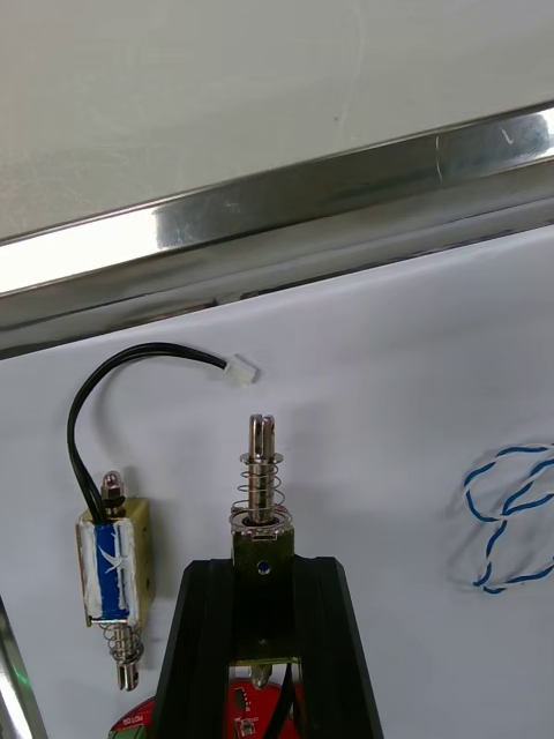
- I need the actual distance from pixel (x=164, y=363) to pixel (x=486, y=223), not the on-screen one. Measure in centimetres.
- 9.3 cm
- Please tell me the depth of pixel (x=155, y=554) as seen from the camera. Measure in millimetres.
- 130 mm
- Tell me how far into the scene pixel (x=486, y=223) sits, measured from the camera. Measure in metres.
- 0.118 m
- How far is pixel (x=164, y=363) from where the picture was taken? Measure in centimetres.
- 12.4 cm
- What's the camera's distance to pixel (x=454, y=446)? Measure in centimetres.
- 12.8 cm
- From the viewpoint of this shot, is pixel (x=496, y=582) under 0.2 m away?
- yes
